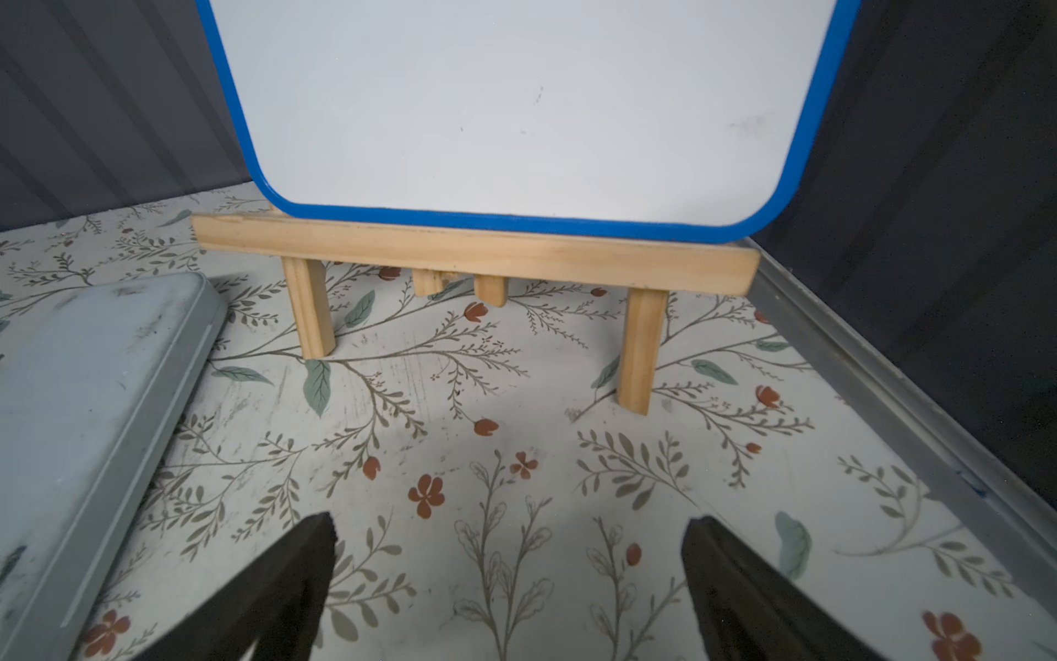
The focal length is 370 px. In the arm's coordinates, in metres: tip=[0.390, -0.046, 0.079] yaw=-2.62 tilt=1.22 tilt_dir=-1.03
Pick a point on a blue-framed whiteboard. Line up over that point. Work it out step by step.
Blue-framed whiteboard: at (515, 103)
Where the gripper would land: (522, 591)
Offset right in the picture ≈ 0.002 m
Offset up in the picture ≈ 0.108 m
Picture right, in the arm's axes = (cos(yaw), sin(yaw)) = (cos(-2.62), sin(-2.62)) = (-0.867, -0.498)
Picture up, in the arm's axes = (-sin(yaw), cos(yaw)) = (0.498, -0.867)
Move = offset right × picture right + offset up × picture up = 0.002 × (-0.867, -0.498) + 0.108 × (0.498, -0.867) = (0.052, -0.095) m
Goal = tip + move = (0.390, -0.046) + (0.052, -0.095) = (0.442, -0.141) m
Length of the move = √(0.052² + (-0.095)²) = 0.108 m
Lined up already (within 0.02 m)? 0.108 ≥ 0.02, so no
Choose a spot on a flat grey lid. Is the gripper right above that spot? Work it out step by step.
Flat grey lid: at (86, 401)
Where the gripper would land: (522, 591)
Offset right in the picture ≈ -0.200 m
Offset up in the picture ≈ 0.062 m
Picture right, in the arm's axes = (cos(yaw), sin(yaw)) = (cos(-2.62), sin(-2.62)) = (-0.867, -0.498)
Picture up, in the arm's axes = (-sin(yaw), cos(yaw)) = (0.498, -0.867)
Move = offset right × picture right + offset up × picture up = -0.200 × (-0.867, -0.498) + 0.062 × (0.498, -0.867) = (0.204, 0.046) m
Goal = tip + move = (0.390, -0.046) + (0.204, 0.046) = (0.594, 0.000) m
Length of the move = √(0.204² + 0.046²) = 0.209 m
Lined up (within 0.02 m)? 0.209 ≥ 0.02, so no
